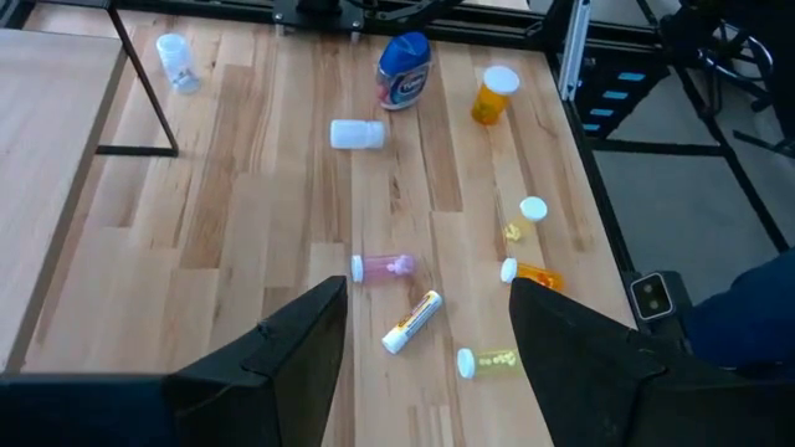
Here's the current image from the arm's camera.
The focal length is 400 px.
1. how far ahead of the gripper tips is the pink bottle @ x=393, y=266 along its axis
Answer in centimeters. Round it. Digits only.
29
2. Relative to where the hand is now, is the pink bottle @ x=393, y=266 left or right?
left
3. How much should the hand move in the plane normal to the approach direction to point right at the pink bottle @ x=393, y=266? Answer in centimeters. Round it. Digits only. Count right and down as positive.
[-2, 13]
